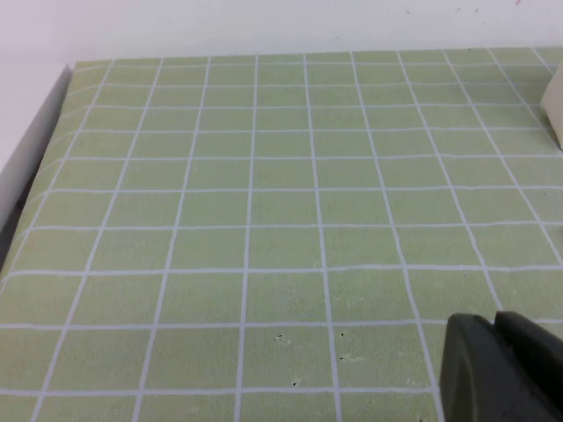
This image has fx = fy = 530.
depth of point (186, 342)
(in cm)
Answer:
Around 29.3 cm
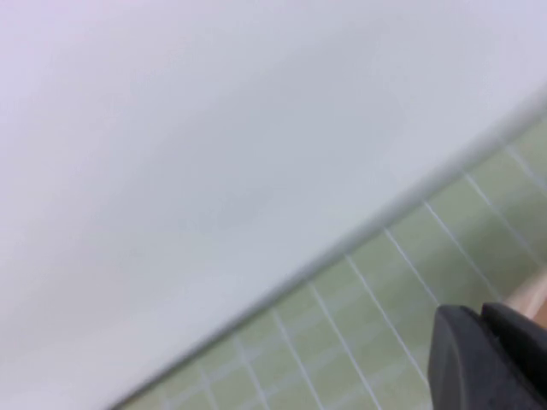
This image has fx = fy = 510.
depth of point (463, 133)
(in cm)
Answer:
Around 50.5 cm
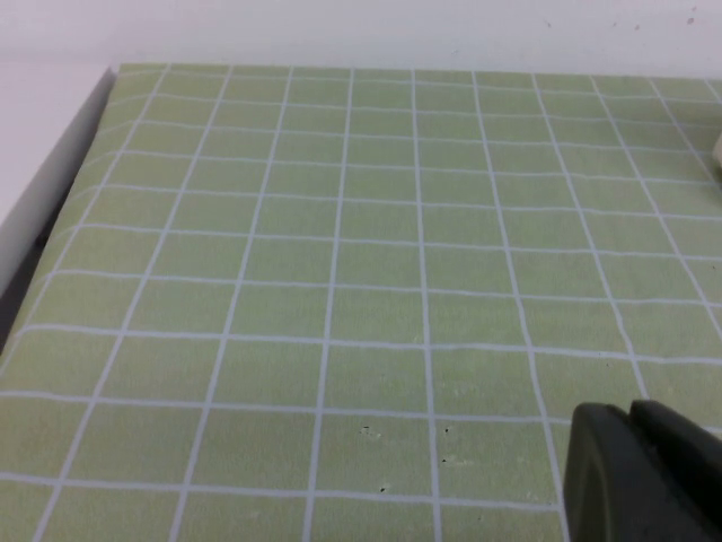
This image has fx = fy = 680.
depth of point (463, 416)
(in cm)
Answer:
Around 30.2 cm
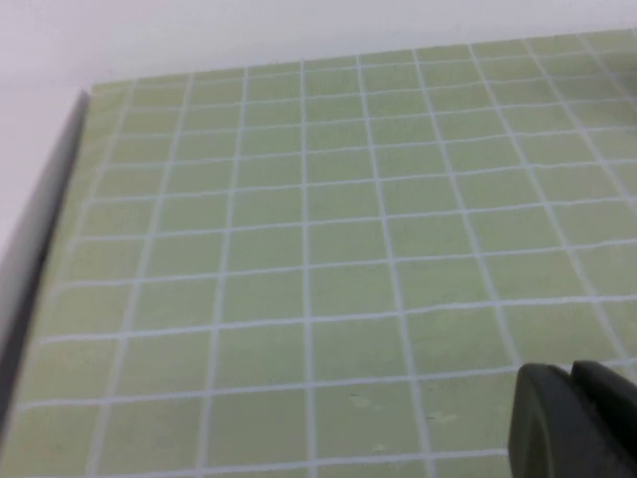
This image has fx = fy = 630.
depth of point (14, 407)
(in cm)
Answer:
Around 30.9 cm
